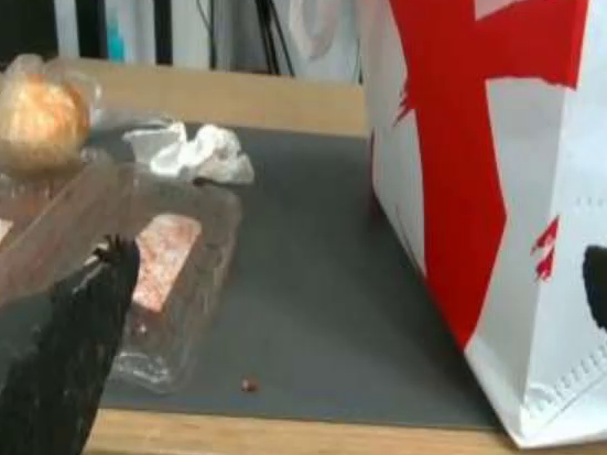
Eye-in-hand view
the spot at (534,134) camera depth ... 9in
extra depth of the spot at (320,179) over the spot at (379,41) ... 6in
the spot at (551,256) ↔ the spot at (320,179) distance ... 12in
distance the spot at (370,224) to the spot at (281,179) ... 4in
